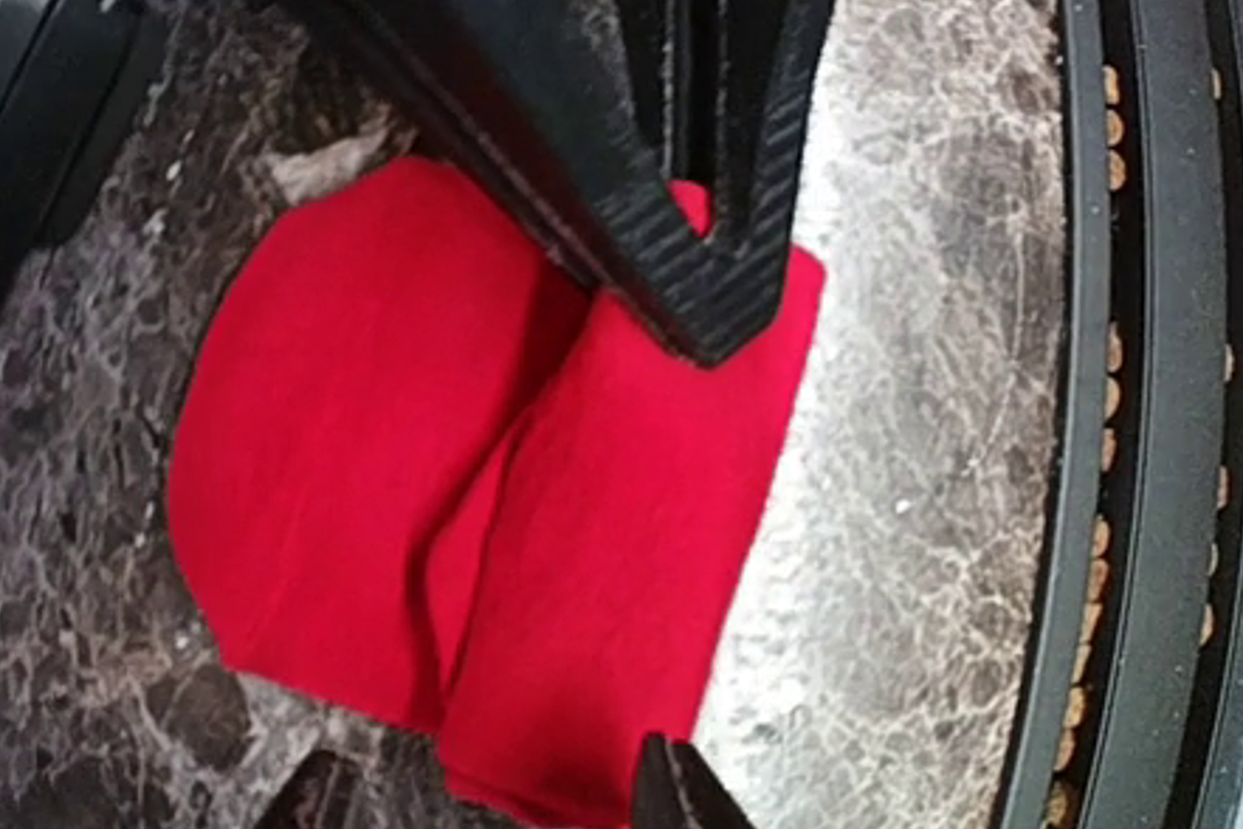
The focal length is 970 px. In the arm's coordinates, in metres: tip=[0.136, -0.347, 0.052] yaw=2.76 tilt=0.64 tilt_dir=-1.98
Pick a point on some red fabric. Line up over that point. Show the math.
Red fabric: at (466, 511)
Where the gripper would land: (494, 730)
Offset right in the picture ≈ -0.003 m
Offset up in the picture ≈ 0.028 m
Picture right, in the arm's axes = (cos(yaw), sin(yaw)) = (cos(2.76), sin(2.76)) = (-0.928, 0.372)
Picture up, in the arm's axes = (-sin(yaw), cos(yaw)) = (-0.372, -0.928)
Move = offset right × picture right + offset up × picture up = -0.003 × (-0.928, 0.372) + 0.028 × (-0.372, -0.928) = (-0.008, -0.027) m
New position = tip + move = (0.136, -0.347) + (-0.008, -0.027) = (0.128, -0.374) m
Distance to move = √((-0.008)² + (-0.027)²) = 0.028 m
Lined up before the move (within 0.02 m)? 0.028 ≥ 0.02, so no
